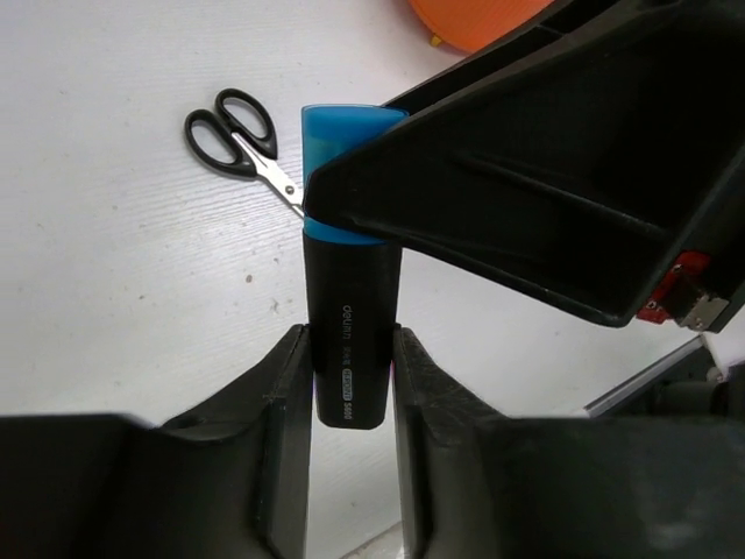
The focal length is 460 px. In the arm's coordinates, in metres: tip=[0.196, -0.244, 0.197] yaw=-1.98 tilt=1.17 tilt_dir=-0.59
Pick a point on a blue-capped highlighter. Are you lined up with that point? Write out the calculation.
Blue-capped highlighter: pixel (353, 268)
Where the gripper would land, going straight down: (357, 335)
Error right in the image: about -0.011 m
Error up in the image: about 0.016 m
Image right, in the arm's axes = (cos(yaw), sin(yaw)) = (cos(-1.98), sin(-1.98)) = (-0.398, -0.917)
Image up, in the arm's axes = (-sin(yaw), cos(yaw)) = (0.917, -0.398)
Move = error right * image right + error up * image up = -0.011 * (-0.398, -0.917) + 0.016 * (0.917, -0.398) = (0.019, 0.004) m
New position = tip + move = (0.196, -0.244) + (0.019, 0.004) = (0.215, -0.240) m
Length of the move = sqrt(0.019^2 + 0.004^2) = 0.019 m
Lined up (within 0.02 m)? 0.019 < 0.02, so yes
